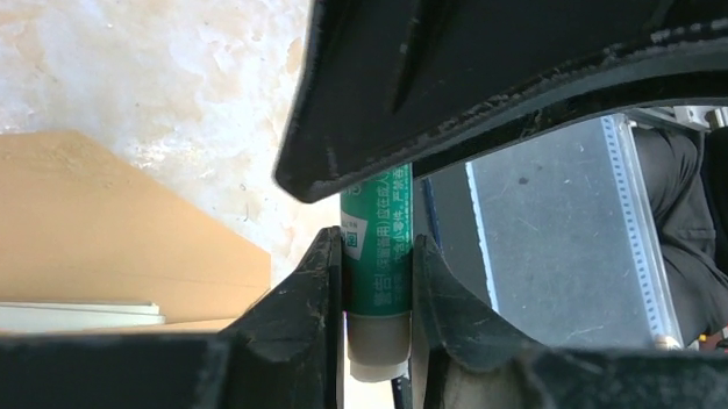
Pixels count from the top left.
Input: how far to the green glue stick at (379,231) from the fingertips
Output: 0.9 in away.
